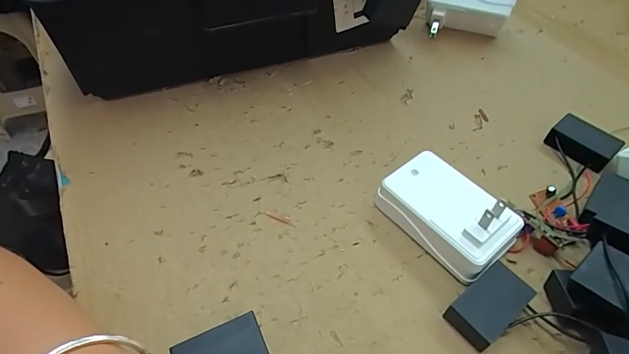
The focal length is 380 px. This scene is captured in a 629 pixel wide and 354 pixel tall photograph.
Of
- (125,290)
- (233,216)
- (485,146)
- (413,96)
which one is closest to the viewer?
(125,290)

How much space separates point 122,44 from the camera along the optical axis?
0.34 metres

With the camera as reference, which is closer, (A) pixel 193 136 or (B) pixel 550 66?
(A) pixel 193 136

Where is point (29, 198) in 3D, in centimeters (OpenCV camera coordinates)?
(-42.6, 3.2, 57.3)

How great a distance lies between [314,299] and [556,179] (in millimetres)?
216

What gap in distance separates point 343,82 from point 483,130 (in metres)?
0.14

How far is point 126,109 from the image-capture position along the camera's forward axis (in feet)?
1.16

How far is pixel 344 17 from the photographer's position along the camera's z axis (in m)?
0.39

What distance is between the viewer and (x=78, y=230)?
270 mm

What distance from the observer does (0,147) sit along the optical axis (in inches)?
55.58

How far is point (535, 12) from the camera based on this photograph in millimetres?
475

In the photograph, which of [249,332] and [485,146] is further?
[485,146]

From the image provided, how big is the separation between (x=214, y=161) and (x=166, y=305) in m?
0.12

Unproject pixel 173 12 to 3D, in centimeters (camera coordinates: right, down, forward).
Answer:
(-11.2, -13.0, 30.3)

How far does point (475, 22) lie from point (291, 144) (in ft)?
0.84

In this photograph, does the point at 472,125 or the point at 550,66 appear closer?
the point at 472,125

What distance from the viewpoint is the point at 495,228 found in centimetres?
23.6

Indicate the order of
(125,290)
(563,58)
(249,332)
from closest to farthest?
(249,332), (125,290), (563,58)

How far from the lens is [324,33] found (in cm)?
38.9

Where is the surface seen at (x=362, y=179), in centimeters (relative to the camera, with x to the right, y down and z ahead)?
(3.8, 0.2, 30.5)

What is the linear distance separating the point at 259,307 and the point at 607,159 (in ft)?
0.95

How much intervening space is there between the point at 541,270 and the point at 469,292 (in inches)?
2.70

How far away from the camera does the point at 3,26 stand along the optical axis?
1.19 meters
